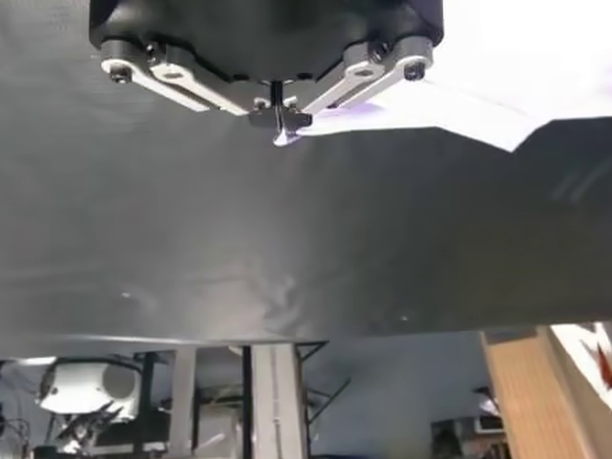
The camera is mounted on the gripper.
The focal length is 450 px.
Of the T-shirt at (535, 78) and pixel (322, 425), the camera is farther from pixel (322, 425).
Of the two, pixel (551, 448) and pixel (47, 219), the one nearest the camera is pixel (47, 219).
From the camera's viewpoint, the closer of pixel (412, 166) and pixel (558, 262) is pixel (412, 166).
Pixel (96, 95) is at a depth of 9.2 inches.
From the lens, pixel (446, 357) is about 118.0 inches away.
